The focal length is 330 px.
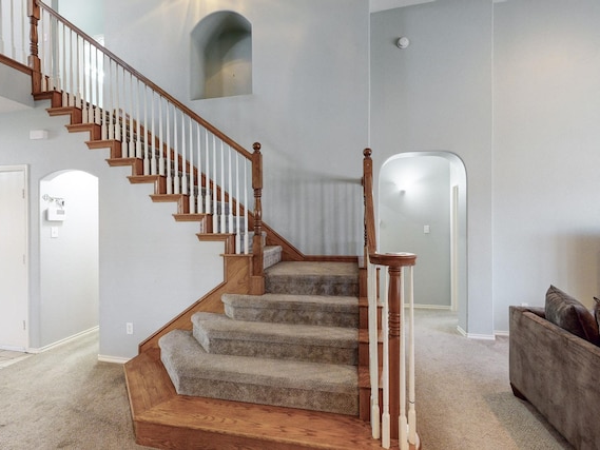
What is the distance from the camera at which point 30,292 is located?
358 centimetres

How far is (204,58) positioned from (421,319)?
4692 mm

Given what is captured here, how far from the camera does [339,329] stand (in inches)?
97.6

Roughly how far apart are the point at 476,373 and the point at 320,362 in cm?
164

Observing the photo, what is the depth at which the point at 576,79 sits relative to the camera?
388 cm

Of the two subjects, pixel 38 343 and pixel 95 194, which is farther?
pixel 95 194

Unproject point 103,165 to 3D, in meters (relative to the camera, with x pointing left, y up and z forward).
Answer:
(2.02, 0.61, 3.33)

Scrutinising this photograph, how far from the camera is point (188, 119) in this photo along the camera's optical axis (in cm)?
393

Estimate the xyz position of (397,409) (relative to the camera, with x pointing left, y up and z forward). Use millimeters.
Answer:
(-527, -1003, 1777)

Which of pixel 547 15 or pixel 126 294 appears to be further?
pixel 547 15

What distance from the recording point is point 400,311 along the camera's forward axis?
1677mm

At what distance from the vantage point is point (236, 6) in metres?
3.97

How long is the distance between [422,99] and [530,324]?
8.99ft

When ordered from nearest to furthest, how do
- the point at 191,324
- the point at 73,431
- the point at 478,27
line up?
the point at 73,431 < the point at 191,324 < the point at 478,27

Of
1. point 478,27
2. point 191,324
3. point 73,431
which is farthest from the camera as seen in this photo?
point 478,27

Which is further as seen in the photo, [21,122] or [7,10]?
[7,10]

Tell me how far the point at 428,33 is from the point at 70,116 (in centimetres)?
414

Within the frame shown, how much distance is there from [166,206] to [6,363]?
2.30 meters

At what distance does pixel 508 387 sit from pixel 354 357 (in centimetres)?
148

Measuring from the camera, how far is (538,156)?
393 centimetres

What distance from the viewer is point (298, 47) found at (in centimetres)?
383

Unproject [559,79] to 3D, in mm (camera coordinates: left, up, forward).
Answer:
(-3073, 1724, 3898)

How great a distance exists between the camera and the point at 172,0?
4.13 m
